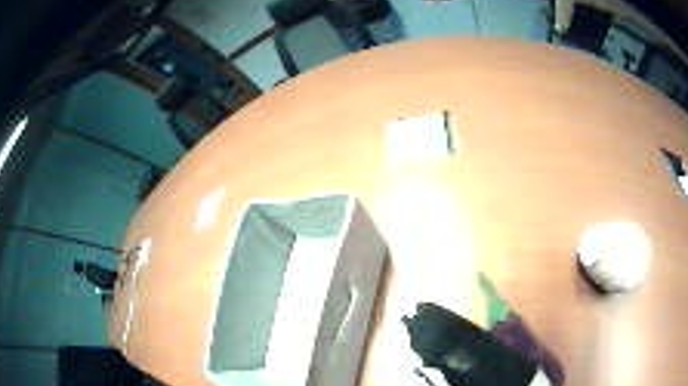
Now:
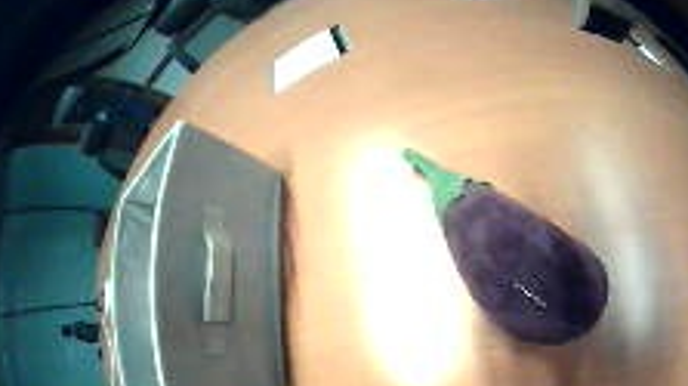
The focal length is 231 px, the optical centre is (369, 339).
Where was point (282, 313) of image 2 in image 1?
[364, 341]
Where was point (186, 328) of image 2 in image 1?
[326, 341]
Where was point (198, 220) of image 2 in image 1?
[348, 273]
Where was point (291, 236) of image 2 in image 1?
[385, 292]
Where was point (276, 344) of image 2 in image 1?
[356, 361]
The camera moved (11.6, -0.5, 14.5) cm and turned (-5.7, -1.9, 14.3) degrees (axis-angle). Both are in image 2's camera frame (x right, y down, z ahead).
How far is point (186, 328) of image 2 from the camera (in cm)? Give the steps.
In image 1: (326, 341)
Lens distortion: too large to triangulate
Depth by eye ≈ 17.7 cm
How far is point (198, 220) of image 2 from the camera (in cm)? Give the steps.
In image 1: (348, 273)
Lens distortion: too large to triangulate
Depth by eye ≈ 17.3 cm
